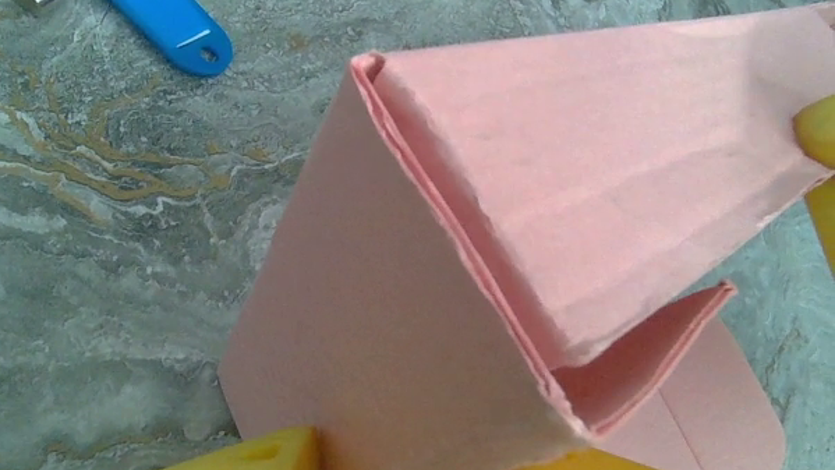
Tell me how to nudge the arm so it's aiming right at the blue key tag @ (159, 6). [metres] -> 0.071 to the left, 0.068 up
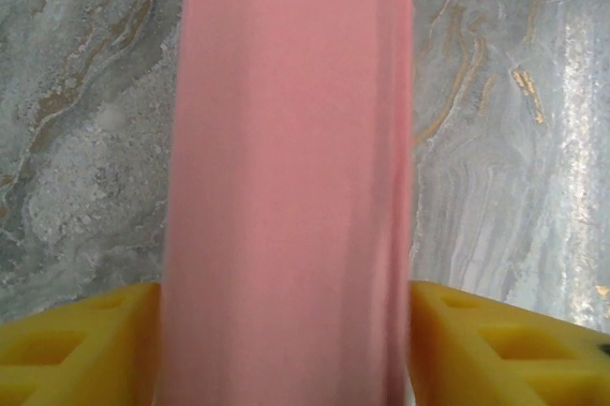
Tell me how to nudge the arm so it's aiming right at the box @ (292, 149). [metres] -> 0.002 to the right, 0.040 up
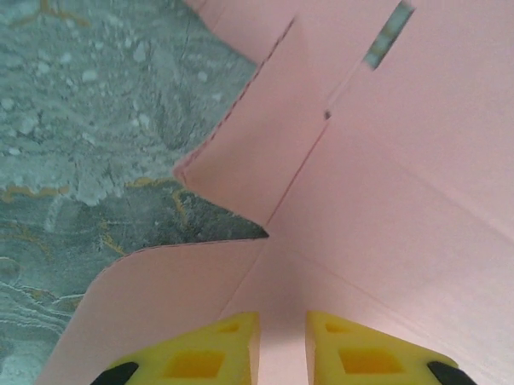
Tell me how to nudge the arm so it's aiming right at the creased card @ (409, 170). [metres] -> 0.039 to the right, 0.037 up
